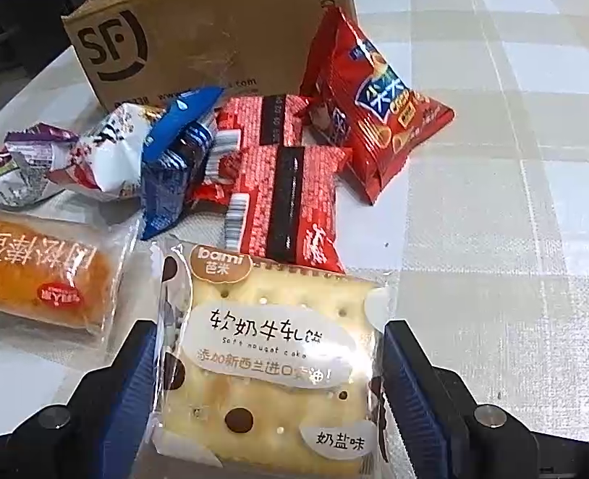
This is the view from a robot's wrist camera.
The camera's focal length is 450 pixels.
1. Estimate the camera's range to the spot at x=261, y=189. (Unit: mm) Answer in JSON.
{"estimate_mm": 228}
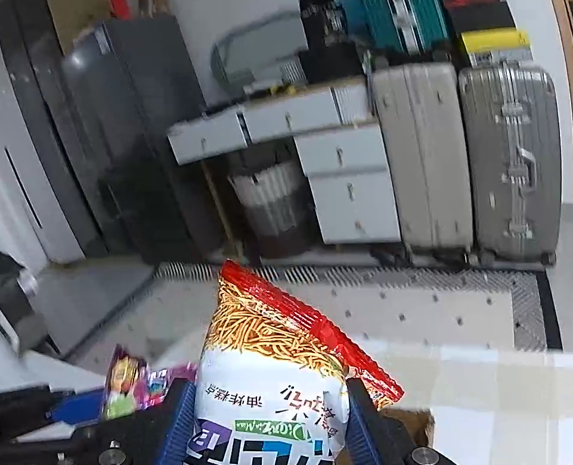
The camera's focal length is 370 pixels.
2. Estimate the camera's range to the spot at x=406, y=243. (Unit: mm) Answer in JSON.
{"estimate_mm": 1677}
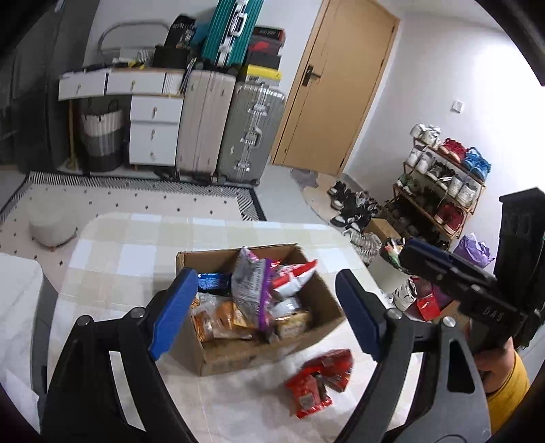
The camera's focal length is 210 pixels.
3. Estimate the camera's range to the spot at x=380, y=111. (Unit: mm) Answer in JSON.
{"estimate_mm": 2479}
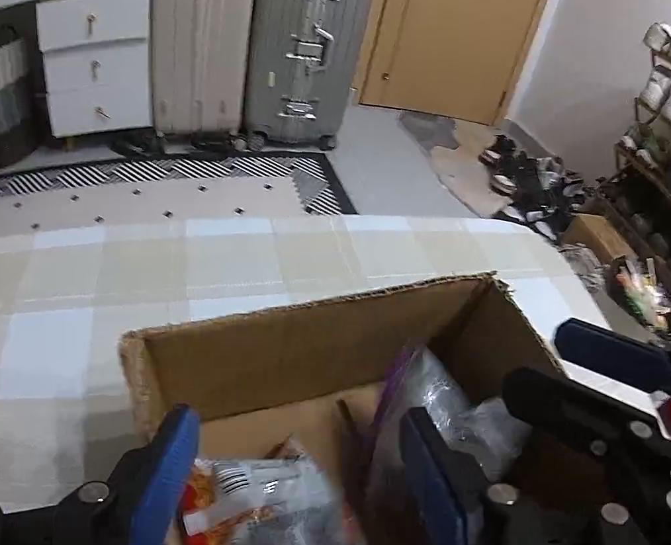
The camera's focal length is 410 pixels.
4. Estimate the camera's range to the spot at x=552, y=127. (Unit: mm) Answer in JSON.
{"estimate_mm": 2463}
